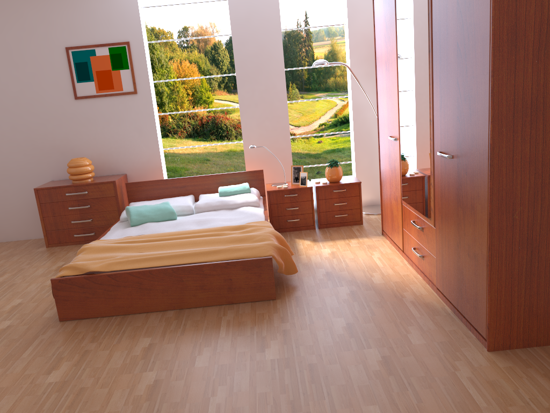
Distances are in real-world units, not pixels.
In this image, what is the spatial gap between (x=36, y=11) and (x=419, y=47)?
3856 mm

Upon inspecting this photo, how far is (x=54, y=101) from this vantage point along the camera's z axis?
4930 millimetres

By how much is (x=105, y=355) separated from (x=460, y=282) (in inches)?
78.6

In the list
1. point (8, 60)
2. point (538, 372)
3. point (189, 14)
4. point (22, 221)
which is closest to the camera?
point (538, 372)

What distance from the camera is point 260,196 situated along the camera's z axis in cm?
481

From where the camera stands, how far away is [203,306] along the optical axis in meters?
3.13

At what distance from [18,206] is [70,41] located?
1841mm

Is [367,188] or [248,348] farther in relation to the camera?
[367,188]

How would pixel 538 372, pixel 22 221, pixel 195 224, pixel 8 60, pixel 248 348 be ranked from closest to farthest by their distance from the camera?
pixel 538 372 < pixel 248 348 < pixel 195 224 < pixel 8 60 < pixel 22 221

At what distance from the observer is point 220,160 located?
285 inches

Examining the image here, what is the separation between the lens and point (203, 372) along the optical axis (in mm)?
2381

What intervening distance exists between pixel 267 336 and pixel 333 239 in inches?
68.7

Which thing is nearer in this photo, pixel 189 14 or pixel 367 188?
pixel 367 188

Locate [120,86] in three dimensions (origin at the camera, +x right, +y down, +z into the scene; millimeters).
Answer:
(-1599, -1239, 4916)

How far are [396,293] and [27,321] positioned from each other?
2.43 meters

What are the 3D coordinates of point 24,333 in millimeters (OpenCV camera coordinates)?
(-1574, 797, 2999)

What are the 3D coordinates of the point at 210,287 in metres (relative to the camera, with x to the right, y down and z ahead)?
(-0.42, 0.53, 3.10)

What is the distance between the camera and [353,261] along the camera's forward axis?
146 inches

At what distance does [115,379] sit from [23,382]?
50 centimetres

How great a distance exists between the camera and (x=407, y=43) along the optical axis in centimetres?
307

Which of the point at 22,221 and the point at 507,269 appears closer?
the point at 507,269

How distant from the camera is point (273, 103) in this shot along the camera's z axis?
16.5ft

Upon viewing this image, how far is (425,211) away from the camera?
9.98 feet
